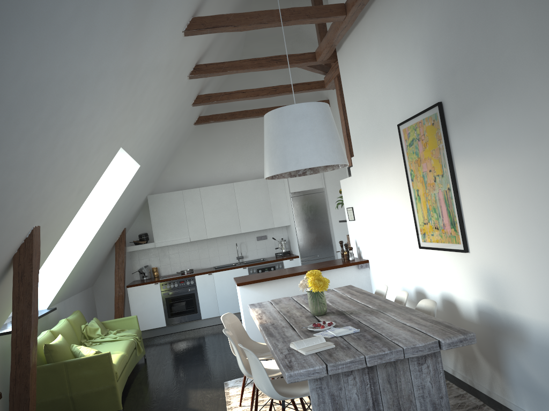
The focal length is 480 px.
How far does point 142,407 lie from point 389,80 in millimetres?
3983

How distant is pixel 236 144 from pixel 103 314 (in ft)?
12.7

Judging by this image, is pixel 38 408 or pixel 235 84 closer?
pixel 38 408

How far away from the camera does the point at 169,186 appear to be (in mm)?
8704

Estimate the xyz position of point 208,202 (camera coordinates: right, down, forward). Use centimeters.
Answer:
(-116, -5, 833)

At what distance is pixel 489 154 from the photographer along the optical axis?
3.19 meters

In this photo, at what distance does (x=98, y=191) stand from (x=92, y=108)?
9.44 feet

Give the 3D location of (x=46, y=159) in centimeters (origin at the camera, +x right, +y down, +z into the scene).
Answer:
(-155, -31, 324)

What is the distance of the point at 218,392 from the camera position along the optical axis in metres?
4.72

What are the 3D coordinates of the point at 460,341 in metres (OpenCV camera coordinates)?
(1.06, 0.78, 2.72)

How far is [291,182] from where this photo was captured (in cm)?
827

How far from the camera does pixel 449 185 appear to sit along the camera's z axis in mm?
3720

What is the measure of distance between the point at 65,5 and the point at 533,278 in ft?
10.1

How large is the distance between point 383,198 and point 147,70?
2749 mm

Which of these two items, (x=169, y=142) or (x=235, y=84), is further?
(x=235, y=84)

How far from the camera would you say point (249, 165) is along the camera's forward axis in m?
8.93

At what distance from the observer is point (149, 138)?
5802mm

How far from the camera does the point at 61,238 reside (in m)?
6.05

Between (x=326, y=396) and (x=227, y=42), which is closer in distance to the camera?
(x=326, y=396)

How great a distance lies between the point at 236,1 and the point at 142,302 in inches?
191

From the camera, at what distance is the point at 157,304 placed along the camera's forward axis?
7852 millimetres

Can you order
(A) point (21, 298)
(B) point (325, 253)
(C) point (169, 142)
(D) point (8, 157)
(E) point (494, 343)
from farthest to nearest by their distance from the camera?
(B) point (325, 253)
(C) point (169, 142)
(A) point (21, 298)
(E) point (494, 343)
(D) point (8, 157)

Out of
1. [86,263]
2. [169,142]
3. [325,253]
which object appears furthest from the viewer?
[325,253]
